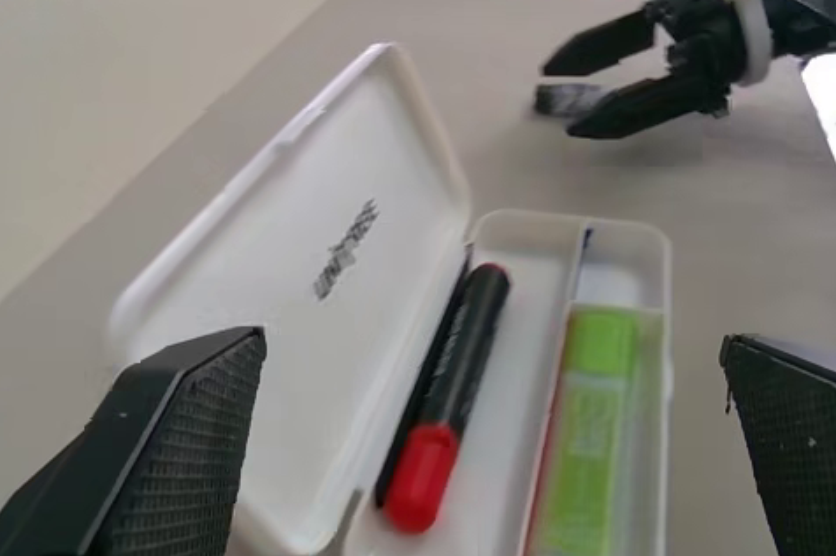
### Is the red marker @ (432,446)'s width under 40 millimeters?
Yes

